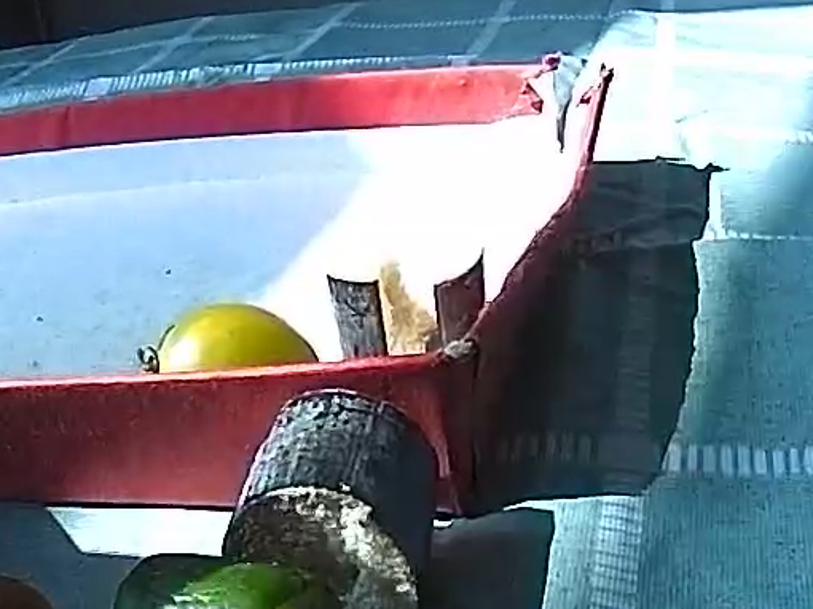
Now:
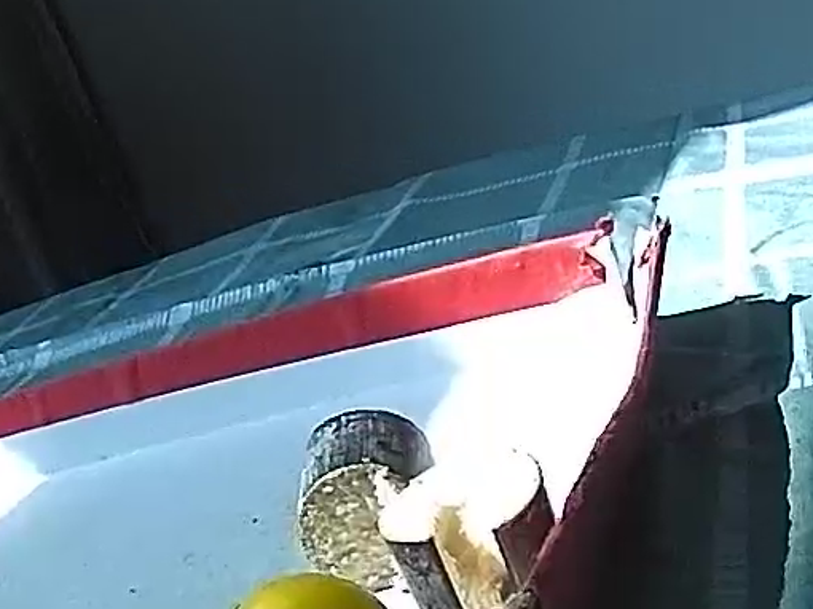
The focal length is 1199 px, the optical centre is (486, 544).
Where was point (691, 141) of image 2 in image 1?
[622, 19]
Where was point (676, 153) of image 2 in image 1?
[608, 27]
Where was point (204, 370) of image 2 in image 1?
[133, 130]
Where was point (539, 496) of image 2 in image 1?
[479, 266]
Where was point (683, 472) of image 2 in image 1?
[595, 291]
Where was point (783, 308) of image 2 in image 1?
[702, 173]
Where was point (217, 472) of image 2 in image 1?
[133, 227]
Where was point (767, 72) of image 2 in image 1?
out of view
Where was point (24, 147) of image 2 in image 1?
out of view
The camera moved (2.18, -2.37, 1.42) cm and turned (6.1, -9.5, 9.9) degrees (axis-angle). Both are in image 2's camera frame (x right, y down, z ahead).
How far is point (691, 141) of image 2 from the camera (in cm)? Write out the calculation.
Same point in image 1: (622, 19)
Lens distortion: too large to triangulate
Depth: about 56.0 cm
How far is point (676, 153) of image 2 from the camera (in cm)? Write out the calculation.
Same point in image 1: (608, 27)
Lens distortion: too large to triangulate
Depth: about 54.8 cm
